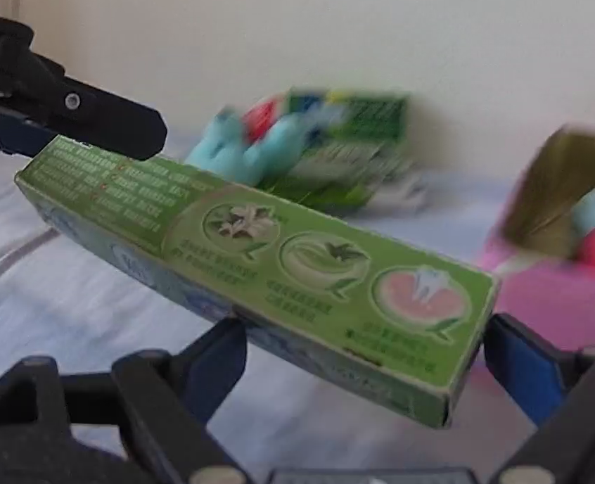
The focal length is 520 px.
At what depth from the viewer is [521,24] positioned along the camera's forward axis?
42.0cm

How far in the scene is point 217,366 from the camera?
11.7 cm

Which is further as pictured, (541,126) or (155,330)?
(541,126)

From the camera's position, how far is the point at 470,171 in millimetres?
505

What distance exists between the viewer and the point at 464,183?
471mm

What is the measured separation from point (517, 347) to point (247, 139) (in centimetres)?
32.6

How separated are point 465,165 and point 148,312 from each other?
1.156 ft

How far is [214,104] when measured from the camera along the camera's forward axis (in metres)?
0.63

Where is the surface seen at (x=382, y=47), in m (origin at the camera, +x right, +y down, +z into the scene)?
(0.082, -0.195, 0.496)

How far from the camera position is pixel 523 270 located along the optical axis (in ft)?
0.65

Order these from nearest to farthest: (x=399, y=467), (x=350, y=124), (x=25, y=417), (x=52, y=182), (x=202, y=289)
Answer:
(x=25, y=417), (x=202, y=289), (x=52, y=182), (x=399, y=467), (x=350, y=124)

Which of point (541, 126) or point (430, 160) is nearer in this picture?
point (541, 126)

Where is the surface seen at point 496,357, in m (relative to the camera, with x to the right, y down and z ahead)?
(0.049, 0.030, 0.122)

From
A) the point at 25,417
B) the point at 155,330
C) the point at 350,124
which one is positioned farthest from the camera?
the point at 350,124

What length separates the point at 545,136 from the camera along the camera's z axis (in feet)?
1.48

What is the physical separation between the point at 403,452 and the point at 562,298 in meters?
0.09

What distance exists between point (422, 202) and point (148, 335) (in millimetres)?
247

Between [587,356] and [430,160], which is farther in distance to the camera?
[430,160]

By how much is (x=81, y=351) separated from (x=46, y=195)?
12.4 cm

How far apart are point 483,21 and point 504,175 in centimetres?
15.4

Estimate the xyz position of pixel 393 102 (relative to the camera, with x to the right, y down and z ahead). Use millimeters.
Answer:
(91, -134, 487)

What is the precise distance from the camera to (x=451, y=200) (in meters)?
0.43

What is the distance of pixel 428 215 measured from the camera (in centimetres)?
39.9
